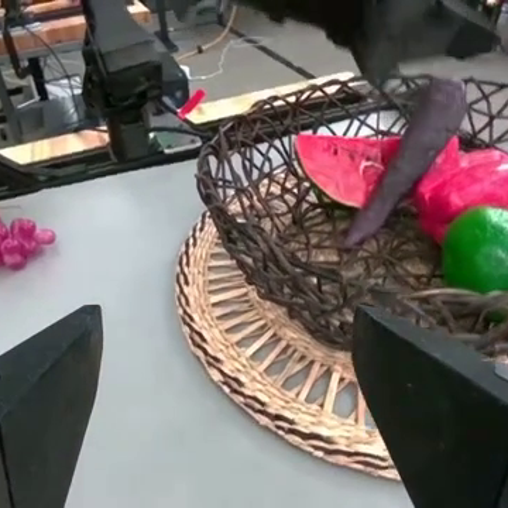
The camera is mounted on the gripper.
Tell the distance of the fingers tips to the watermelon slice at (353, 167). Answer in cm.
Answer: 33.9 cm
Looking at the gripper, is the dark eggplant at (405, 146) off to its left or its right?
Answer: right
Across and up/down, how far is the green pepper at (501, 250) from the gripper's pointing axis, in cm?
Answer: 18.6 cm right, 4.7 cm down
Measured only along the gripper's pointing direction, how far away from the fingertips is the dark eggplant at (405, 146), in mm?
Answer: 292 mm
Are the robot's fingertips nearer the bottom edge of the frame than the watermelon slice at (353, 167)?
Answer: yes
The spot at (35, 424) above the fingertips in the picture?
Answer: no
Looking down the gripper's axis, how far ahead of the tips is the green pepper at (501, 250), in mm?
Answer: 176 mm
